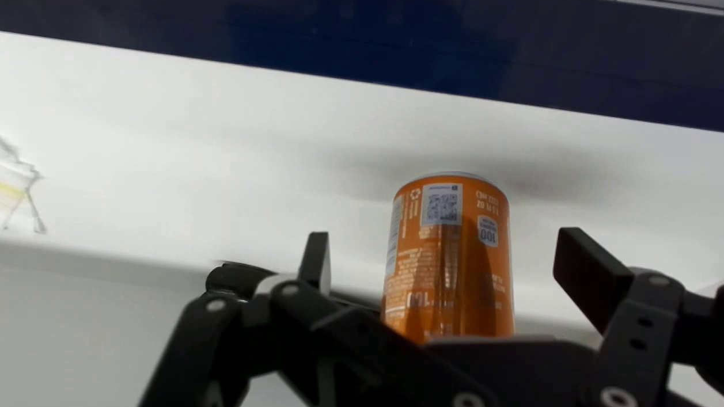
1. I'm checking: the yellow-streaked form at <14, 186> further than 50 cm from the camera?
nope
2. I'm checking: the can at <448, 255> further than 40 cm from the camera?
nope
3. I'm checking: point <700, 273> further than 40 cm from the camera?
nope
4. I'm checking: point <512, 312> further than 8.3 cm from the camera?
yep
5. I'm checking: point <230, 20> further than 42 cm from the camera?
nope
